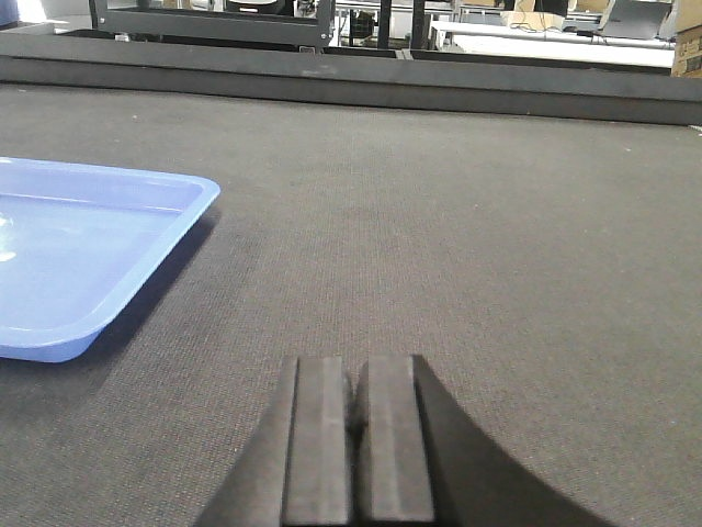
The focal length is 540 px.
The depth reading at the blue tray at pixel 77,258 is 16.3 inches.
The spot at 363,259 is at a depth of 17.6 inches.
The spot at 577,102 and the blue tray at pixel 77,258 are 32.0 inches apart.
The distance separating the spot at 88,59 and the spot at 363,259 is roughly 26.9 inches.
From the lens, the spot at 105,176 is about 19.6 inches away.
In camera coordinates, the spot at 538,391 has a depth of 12.4 inches.
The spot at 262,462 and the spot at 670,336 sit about 14.8 inches from each other.
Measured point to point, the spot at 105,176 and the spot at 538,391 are 15.9 inches apart.
